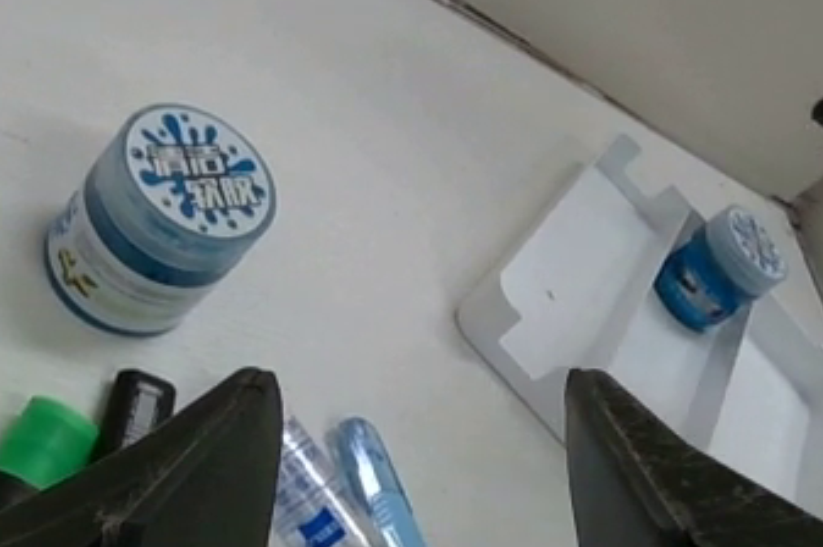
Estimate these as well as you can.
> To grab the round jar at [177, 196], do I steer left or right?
left
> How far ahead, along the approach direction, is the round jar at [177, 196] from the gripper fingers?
about 157 millimetres
